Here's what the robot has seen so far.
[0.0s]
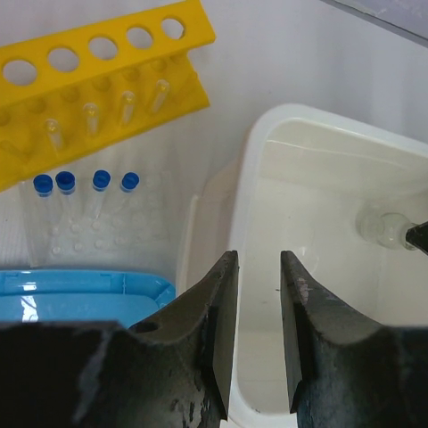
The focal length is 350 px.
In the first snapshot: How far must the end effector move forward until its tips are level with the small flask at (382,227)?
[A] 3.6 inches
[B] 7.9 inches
B
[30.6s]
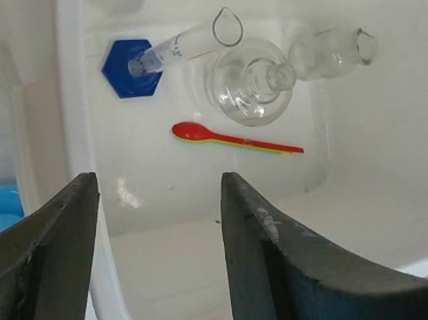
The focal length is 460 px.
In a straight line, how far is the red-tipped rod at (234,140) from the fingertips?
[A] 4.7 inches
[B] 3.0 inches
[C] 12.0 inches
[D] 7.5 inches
C
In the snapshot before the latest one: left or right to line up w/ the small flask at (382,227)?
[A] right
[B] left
A
